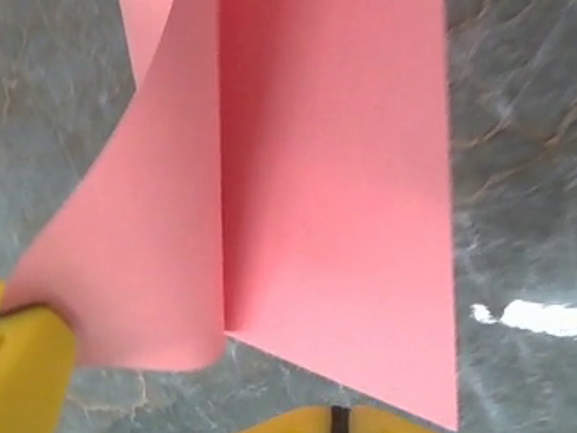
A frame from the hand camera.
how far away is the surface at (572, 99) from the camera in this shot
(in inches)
It's roughly 4.0 inches from the lens.
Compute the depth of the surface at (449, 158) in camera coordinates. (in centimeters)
Roughly 12.3 centimeters from the viewpoint.
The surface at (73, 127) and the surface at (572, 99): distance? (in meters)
roughly 0.166 meters
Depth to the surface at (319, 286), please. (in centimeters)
16.0 centimeters or so.
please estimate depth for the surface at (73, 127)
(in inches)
The surface at (73, 127) sits about 8.8 inches away.
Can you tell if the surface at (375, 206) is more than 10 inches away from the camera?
No
